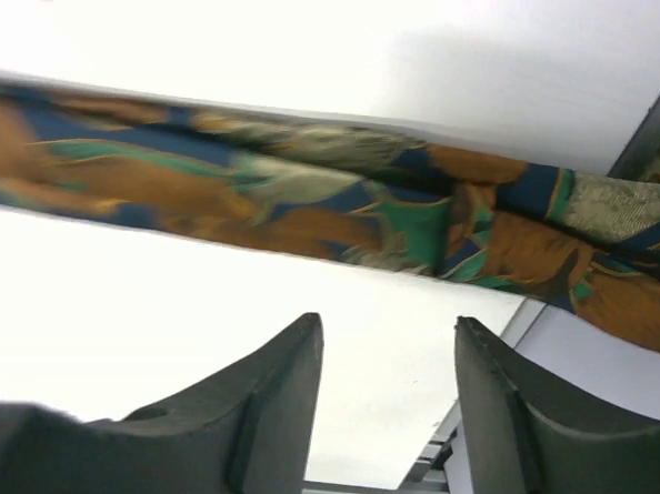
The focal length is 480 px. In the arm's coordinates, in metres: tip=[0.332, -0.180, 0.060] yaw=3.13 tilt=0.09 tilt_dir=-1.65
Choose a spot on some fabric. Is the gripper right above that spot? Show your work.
Fabric: pixel (362, 197)
Spot straight below the gripper: (387, 256)
Offset right in the image ≈ -0.008 m
Offset up in the image ≈ 0.022 m
Image right, in the arm's axes = (cos(yaw), sin(yaw)) = (cos(3.13), sin(3.13)) = (-1.000, 0.012)
Image up, in the arm's axes = (-sin(yaw), cos(yaw)) = (-0.012, -1.000)
Move = offset right × image right + offset up × image up = -0.008 × (-1.000, 0.012) + 0.022 × (-0.012, -1.000) = (0.008, -0.022) m
New position = tip + move = (0.332, -0.180) + (0.008, -0.022) = (0.340, -0.202) m
Distance to move = √(0.008² + (-0.022)²) = 0.023 m
Lined up (within 0.02 m)? 0.023 ≥ 0.02, so no
